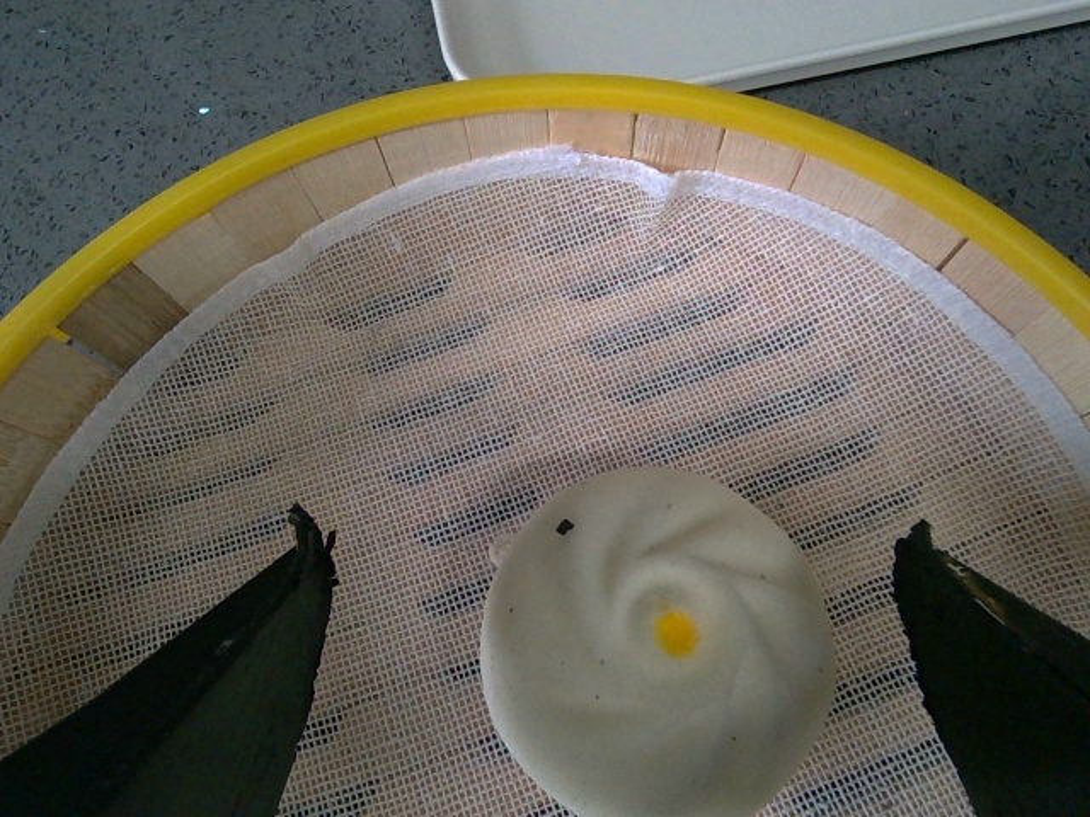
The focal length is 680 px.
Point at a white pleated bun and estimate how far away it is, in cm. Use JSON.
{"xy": [658, 664], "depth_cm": 9.0}
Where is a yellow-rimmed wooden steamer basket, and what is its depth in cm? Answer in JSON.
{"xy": [223, 189], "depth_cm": 12.2}
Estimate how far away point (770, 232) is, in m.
0.135
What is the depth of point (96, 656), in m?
0.121
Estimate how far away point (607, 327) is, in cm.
14.3
